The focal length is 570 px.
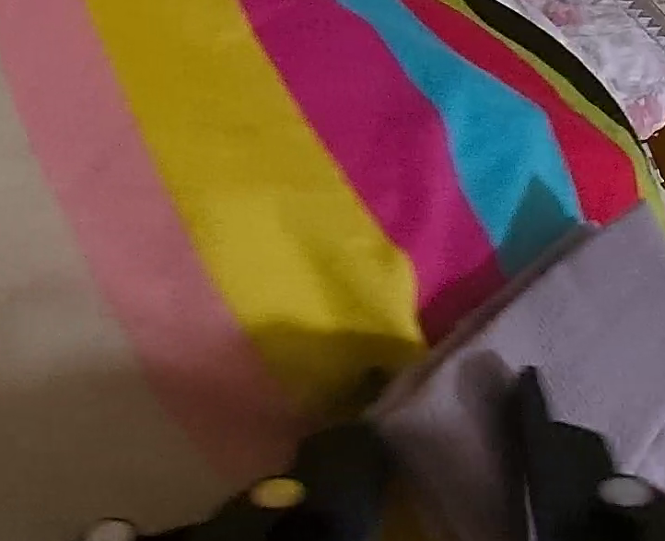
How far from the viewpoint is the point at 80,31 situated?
10.3cm

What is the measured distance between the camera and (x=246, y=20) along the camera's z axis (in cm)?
12.9

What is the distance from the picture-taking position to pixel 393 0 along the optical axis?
0.198 metres

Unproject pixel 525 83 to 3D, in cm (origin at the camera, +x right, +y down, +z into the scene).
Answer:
(7.9, -7.9, 21.9)

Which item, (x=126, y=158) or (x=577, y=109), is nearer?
(x=126, y=158)

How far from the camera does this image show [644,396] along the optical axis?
0.136 m

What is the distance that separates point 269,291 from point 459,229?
0.198 feet

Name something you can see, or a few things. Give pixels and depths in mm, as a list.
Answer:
- pants [606,342]: 137 mm

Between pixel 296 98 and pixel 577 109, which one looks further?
pixel 577 109

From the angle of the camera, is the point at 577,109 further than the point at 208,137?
Yes

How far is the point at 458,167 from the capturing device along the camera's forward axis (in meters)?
0.149

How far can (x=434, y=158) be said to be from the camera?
0.143 meters

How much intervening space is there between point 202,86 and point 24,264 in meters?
0.052

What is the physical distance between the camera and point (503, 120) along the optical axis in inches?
6.79

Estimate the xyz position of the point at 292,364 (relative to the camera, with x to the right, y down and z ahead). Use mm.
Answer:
(-8, 17, 102)

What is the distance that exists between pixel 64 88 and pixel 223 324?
0.055 metres

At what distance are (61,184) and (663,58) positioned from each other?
47.07 inches

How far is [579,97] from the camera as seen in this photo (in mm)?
255
